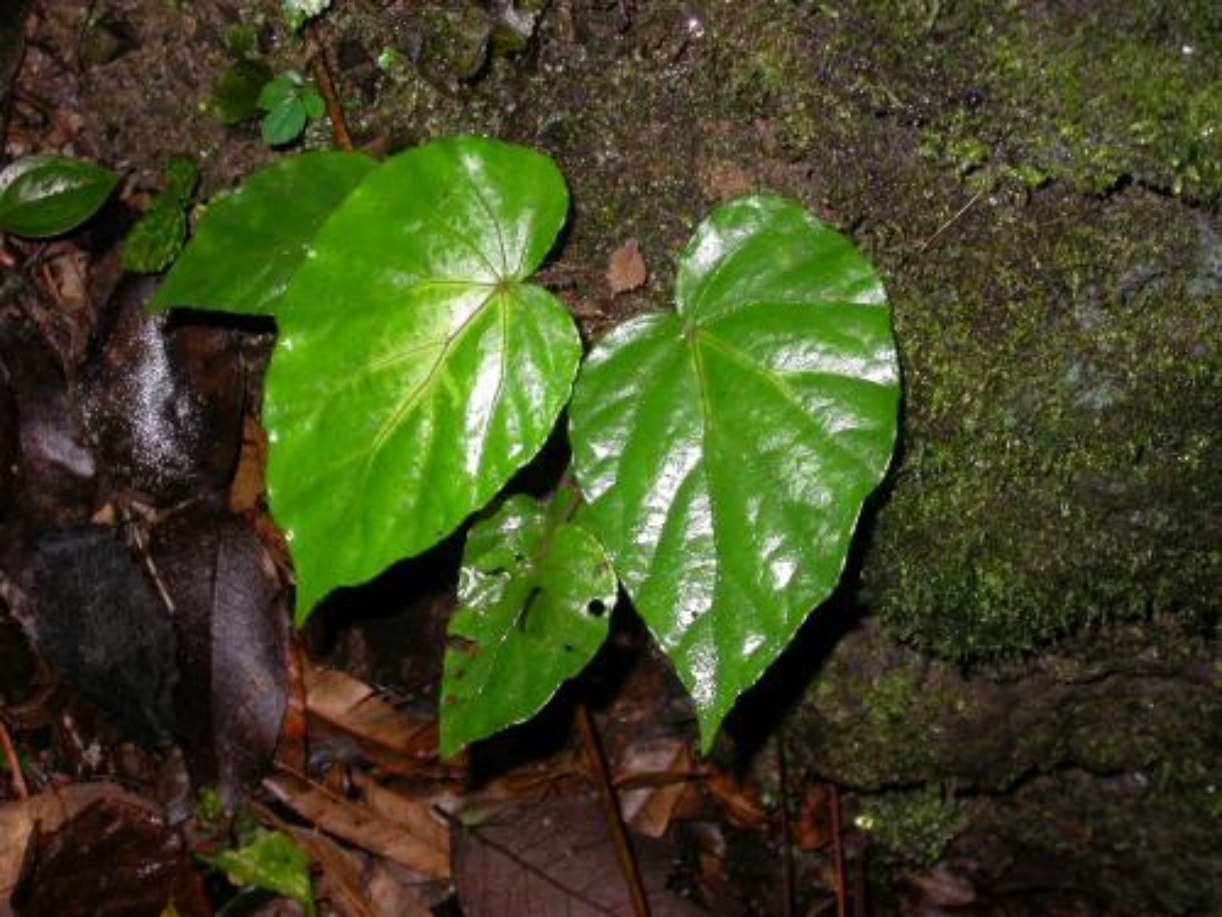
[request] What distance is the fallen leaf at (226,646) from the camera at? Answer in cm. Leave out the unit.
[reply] 39.7
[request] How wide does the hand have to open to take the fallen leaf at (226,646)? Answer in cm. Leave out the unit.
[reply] 2.6
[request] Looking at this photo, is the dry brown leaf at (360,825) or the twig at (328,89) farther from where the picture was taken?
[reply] dry brown leaf
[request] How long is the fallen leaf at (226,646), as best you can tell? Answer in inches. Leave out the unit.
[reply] 2.7
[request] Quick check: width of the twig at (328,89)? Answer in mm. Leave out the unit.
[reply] 3
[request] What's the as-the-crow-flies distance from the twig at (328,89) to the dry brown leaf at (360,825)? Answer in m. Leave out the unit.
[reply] 0.185
